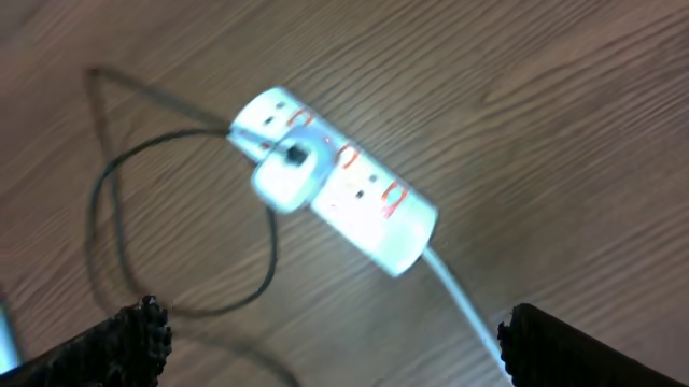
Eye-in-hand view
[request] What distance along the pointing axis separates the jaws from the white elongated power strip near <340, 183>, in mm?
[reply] 207 millimeters
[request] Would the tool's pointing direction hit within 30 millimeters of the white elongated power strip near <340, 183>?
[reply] no
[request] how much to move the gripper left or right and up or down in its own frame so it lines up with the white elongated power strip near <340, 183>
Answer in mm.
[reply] left: 2 millimeters; down: 48 millimeters
